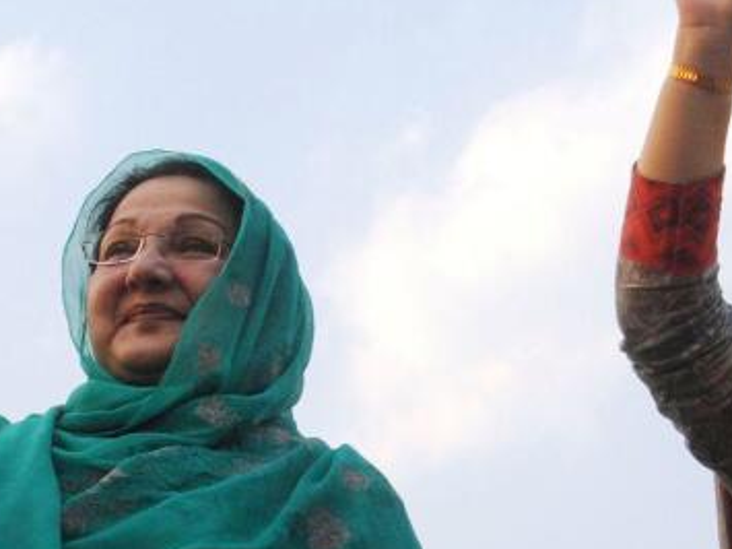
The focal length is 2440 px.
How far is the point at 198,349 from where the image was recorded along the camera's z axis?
408 cm

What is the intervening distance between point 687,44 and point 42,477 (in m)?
1.21

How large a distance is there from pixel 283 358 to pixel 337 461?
311 mm

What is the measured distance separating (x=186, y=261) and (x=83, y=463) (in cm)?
49

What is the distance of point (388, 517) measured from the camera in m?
3.97

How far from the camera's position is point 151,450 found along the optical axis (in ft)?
12.9

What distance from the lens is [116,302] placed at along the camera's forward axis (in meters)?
4.22

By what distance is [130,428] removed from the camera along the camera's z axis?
403 centimetres

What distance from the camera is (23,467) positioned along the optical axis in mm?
3853

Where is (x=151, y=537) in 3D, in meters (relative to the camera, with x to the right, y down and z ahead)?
(-0.33, 0.40, 3.75)

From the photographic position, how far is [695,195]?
3719 mm

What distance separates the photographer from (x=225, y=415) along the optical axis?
405 cm

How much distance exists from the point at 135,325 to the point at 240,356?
0.19 metres

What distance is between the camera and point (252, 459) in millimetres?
4021

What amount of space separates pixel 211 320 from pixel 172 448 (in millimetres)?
279

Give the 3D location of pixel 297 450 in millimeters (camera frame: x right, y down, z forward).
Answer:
(-112, 292, 4047)

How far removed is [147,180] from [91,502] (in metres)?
0.83

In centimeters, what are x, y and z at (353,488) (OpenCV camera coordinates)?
(-2, 35, 397)
